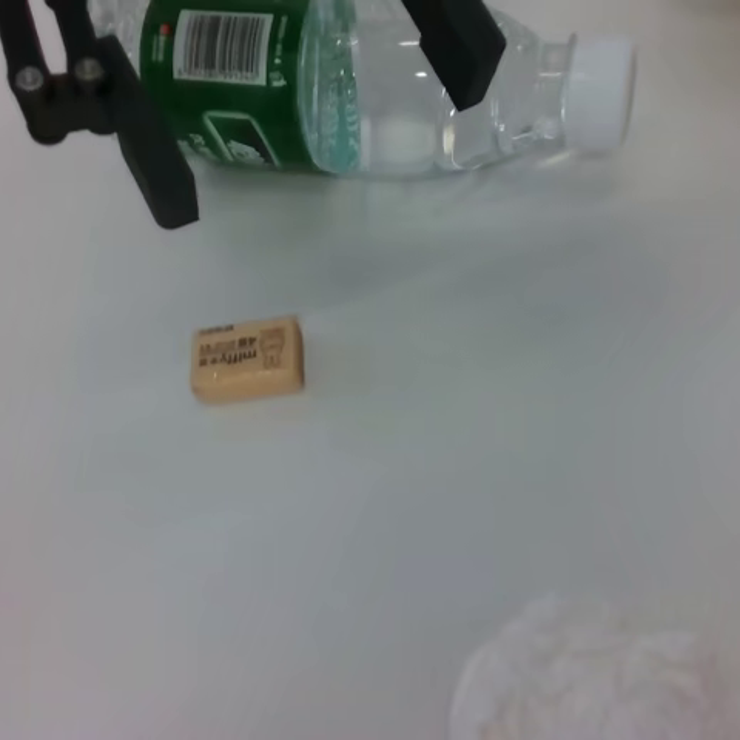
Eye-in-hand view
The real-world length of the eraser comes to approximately 3.4cm.
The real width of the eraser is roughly 2.3cm.
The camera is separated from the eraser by 27.6cm.
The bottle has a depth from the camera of 28.7cm.
